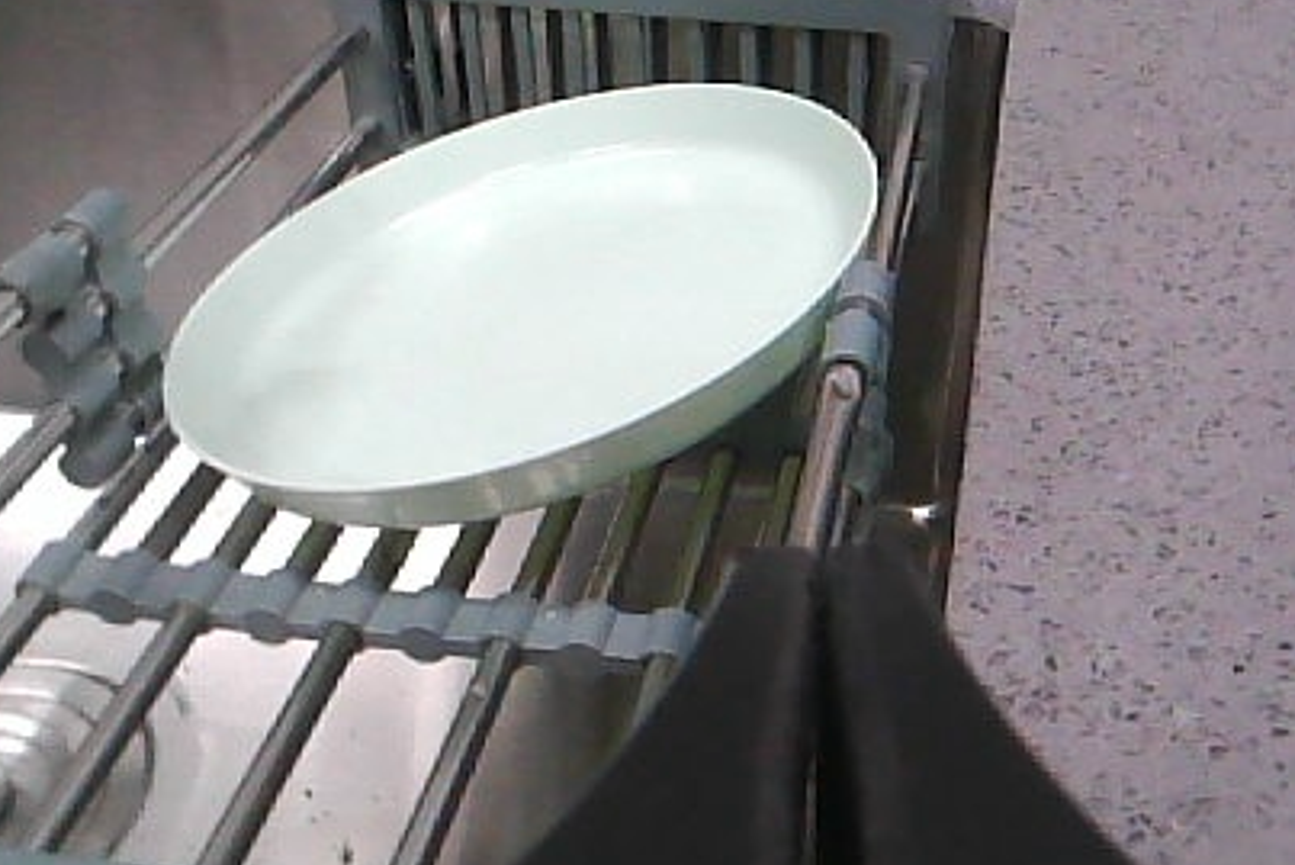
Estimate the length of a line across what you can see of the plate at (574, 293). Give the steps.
Real size ~ 16.9 cm
Edges: (174, 427), (875, 193)
Apparent size = sqrt((875 - 174)**2 + (427 - 193)**2) = 739 px
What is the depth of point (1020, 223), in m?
0.342
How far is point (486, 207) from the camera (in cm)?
45.7
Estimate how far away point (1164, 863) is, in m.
0.200
